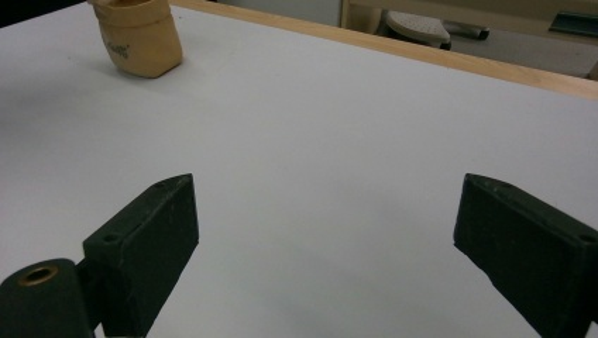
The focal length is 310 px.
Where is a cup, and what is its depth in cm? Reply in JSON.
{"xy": [140, 37], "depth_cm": 31.5}
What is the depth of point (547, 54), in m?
1.662
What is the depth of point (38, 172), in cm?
24.6
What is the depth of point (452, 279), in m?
0.179
